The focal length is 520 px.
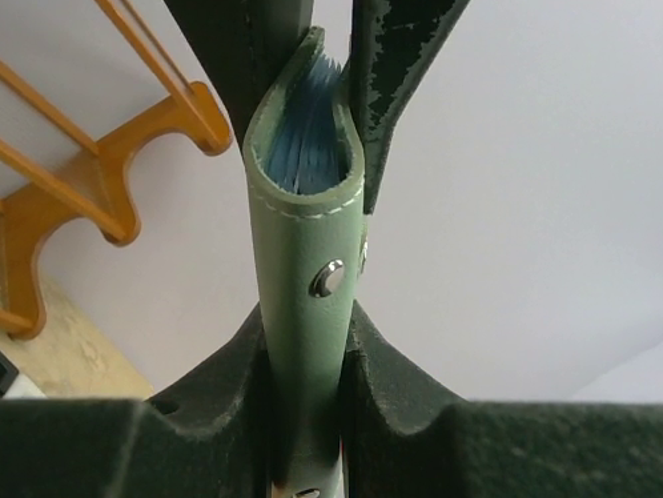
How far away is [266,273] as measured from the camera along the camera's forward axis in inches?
3.28

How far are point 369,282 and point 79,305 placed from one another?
0.406m

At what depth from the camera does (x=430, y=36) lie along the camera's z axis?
0.270 feet

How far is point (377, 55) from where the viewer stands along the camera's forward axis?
0.280 feet

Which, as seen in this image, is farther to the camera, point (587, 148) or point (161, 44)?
point (587, 148)

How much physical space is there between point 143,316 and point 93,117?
28.3 centimetres

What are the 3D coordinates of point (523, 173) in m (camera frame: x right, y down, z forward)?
(0.265, -0.104, 0.731)

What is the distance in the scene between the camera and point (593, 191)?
76.8 centimetres

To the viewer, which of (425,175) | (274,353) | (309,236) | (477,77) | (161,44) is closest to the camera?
(309,236)

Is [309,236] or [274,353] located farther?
[274,353]

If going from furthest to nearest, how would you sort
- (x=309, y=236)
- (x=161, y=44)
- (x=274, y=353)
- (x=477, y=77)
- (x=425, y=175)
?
(x=425, y=175) → (x=477, y=77) → (x=161, y=44) → (x=274, y=353) → (x=309, y=236)

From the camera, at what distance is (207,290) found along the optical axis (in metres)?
0.737

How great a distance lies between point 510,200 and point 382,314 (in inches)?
9.79

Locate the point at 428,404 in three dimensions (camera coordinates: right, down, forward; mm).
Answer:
(14, 22, 76)

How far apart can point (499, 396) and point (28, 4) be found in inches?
35.17

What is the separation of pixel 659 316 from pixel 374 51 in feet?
3.348

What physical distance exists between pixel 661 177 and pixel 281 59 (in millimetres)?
852

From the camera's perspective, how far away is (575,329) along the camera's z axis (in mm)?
896

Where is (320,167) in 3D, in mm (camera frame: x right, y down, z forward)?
(-2, -13, 86)

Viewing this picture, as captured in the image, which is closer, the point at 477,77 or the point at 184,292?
the point at 477,77

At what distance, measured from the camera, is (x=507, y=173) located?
727 millimetres

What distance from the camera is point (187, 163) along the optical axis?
65.7cm

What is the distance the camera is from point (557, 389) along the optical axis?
958 mm
